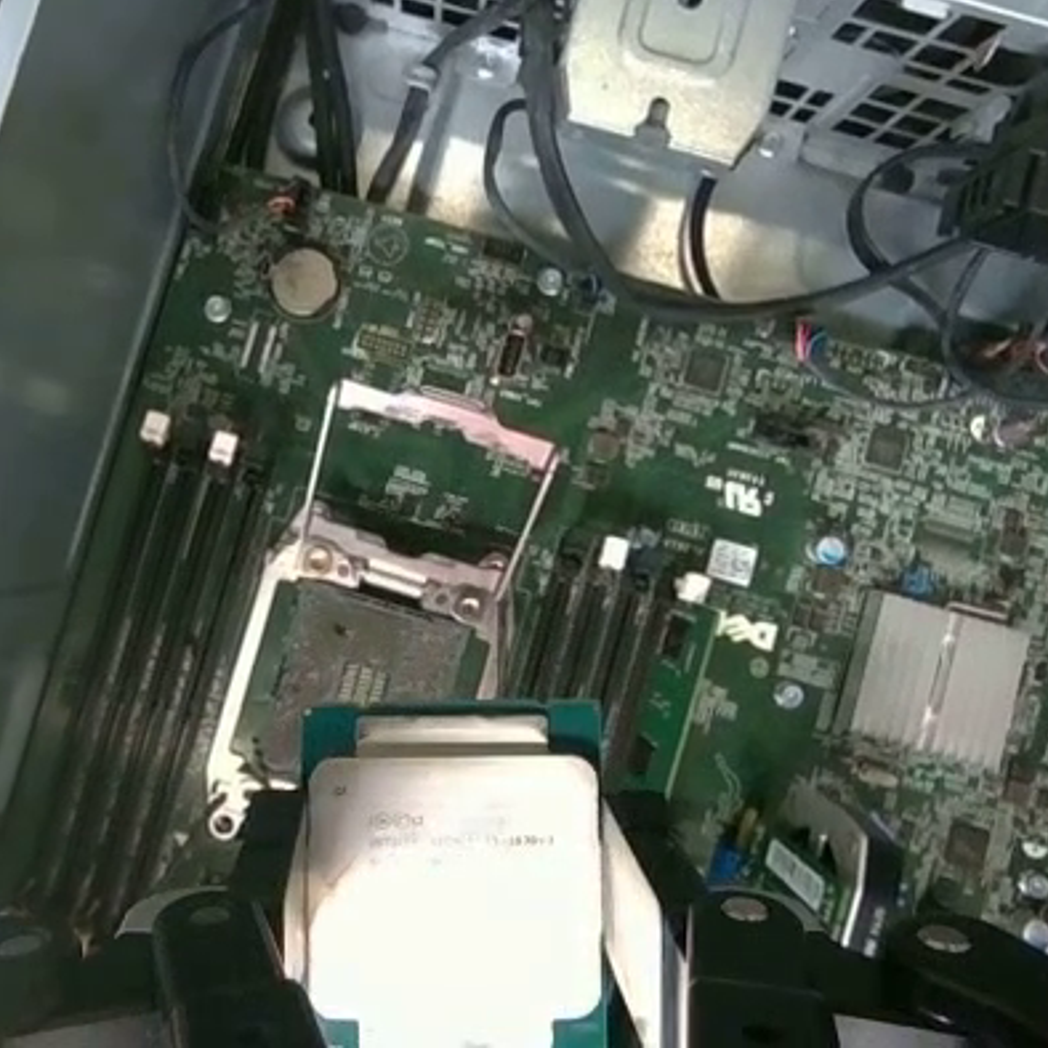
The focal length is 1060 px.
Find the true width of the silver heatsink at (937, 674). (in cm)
4.7 centimeters.
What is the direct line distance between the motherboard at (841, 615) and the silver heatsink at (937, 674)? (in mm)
29 millimeters.
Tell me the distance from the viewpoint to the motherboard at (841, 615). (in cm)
31.0 centimeters.
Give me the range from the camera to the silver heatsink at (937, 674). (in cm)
29.8 centimeters.
